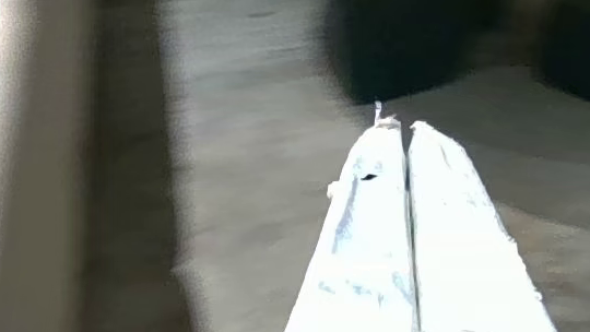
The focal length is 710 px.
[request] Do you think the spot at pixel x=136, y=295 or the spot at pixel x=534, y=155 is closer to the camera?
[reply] spot at pixel x=136, y=295
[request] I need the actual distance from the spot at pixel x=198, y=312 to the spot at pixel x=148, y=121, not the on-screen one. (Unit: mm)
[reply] 419
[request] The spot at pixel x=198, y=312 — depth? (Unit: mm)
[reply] 920
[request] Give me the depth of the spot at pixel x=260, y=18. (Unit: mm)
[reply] 1477
